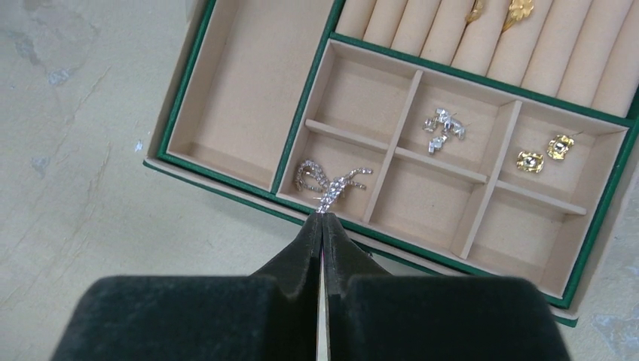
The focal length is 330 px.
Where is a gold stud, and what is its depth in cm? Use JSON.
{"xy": [529, 159], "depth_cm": 16.2}
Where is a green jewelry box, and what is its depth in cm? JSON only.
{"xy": [289, 93], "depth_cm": 18.1}
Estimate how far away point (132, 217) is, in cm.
24.0
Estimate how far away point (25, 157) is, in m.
0.252
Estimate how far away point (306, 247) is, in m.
0.101
